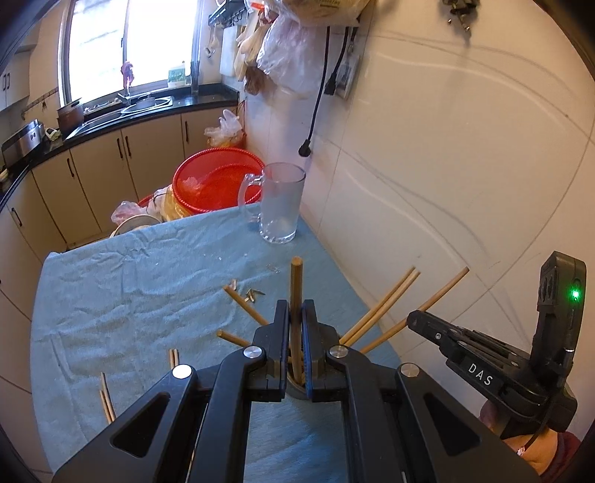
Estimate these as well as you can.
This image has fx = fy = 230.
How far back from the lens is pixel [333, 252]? Approx. 67.3 cm.
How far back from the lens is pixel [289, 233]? Approx. 47.9 cm.
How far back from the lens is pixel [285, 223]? Approx. 45.2 cm.
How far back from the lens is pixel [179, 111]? Approx. 98.2 cm.
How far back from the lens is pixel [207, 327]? Approx. 32.9 cm.
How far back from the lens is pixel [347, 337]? Approx. 23.5 cm.
